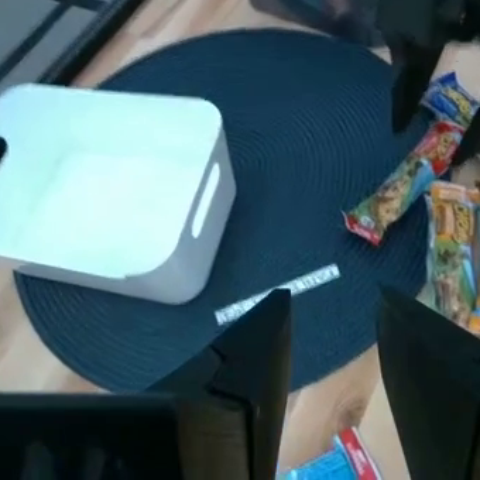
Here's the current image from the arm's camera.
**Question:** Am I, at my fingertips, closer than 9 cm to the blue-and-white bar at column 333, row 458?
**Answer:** Nope.

